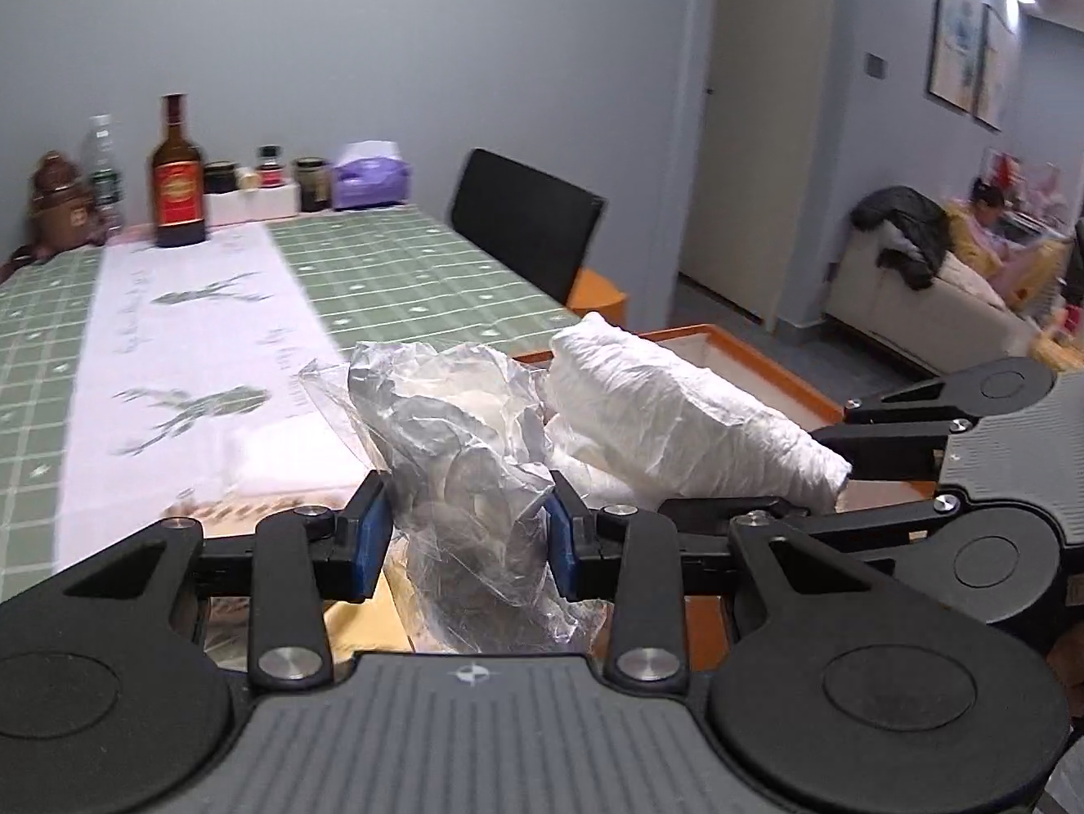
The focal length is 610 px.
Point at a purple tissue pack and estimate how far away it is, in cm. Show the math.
Location: (379, 179)
Opposite edges: (333, 185), (410, 179)
Span in pixels = √((410 - 333)² + (185 - 179)²) = 77 px
Real span ≈ 15.2 cm
Distance from the camera = focal length × real span / span in pixels = 610 × 15.2 / 77 = 120.4 cm
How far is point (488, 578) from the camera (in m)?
0.13
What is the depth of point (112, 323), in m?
0.68
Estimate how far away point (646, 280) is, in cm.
175.5
